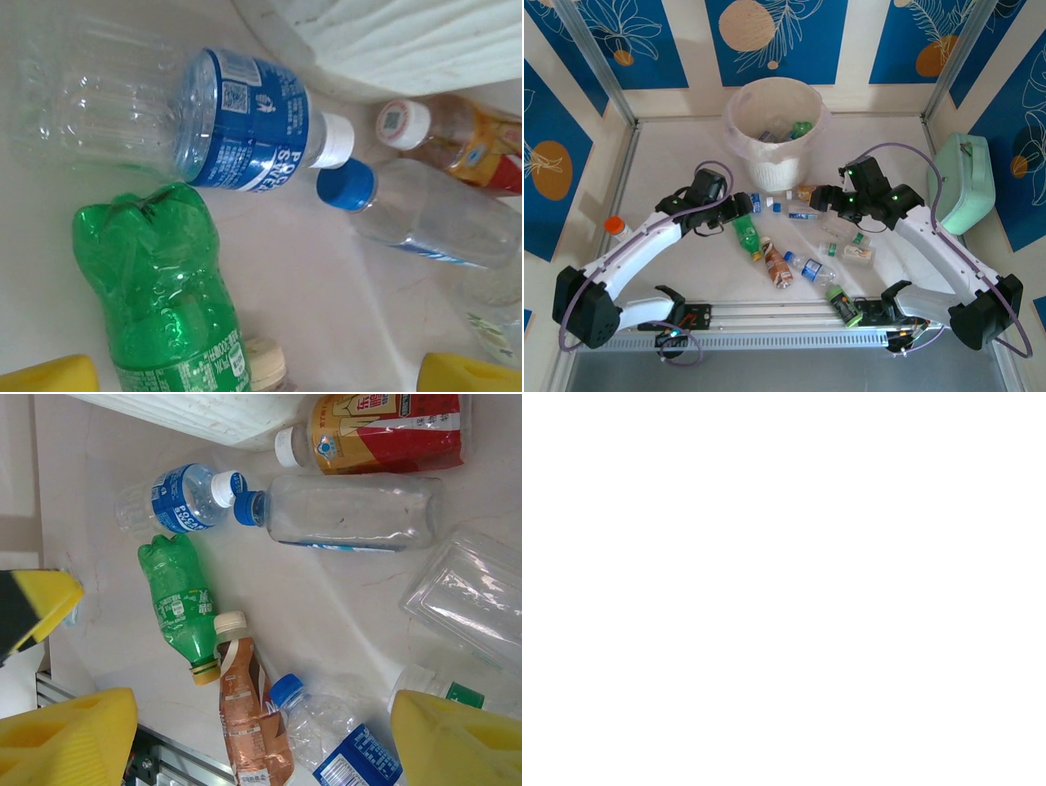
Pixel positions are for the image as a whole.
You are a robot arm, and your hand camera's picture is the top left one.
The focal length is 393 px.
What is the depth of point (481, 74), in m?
0.183
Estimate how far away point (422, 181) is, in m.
0.236
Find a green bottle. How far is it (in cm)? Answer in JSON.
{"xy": [165, 319], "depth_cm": 15.9}
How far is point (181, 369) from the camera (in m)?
0.160
